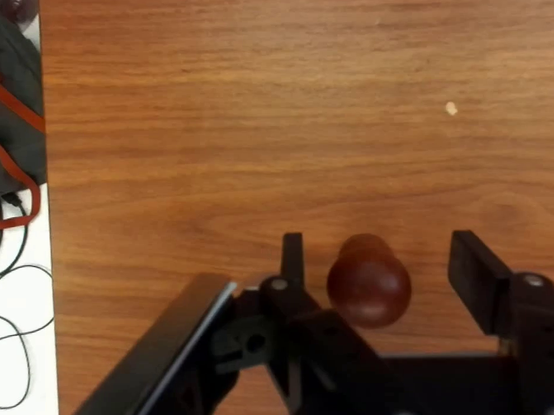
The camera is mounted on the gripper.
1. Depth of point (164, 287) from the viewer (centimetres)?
I'd estimate 21.1 cm.
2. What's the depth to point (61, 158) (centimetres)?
Around 21.5 cm.
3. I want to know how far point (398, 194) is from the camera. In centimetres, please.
It's about 18.5 cm away.
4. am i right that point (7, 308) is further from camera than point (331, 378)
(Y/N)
Y.
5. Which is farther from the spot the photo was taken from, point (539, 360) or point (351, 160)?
Point (351, 160) is further.
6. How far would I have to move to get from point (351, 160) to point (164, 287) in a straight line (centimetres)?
That's roughly 10.7 cm.
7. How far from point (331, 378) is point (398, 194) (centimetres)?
I get 11.9 cm.
